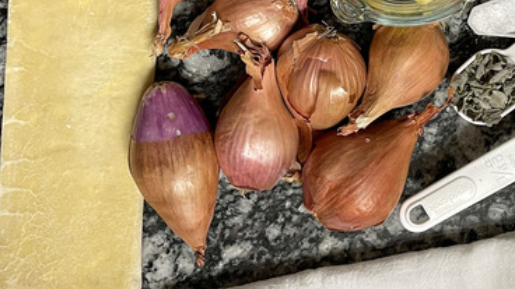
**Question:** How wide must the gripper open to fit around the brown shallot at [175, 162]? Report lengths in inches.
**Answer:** Looks like 1.9 inches.

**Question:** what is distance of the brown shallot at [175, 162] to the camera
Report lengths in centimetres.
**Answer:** 55.0 centimetres from the camera.

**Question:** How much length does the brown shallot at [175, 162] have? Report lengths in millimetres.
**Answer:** Looks like 104 millimetres.

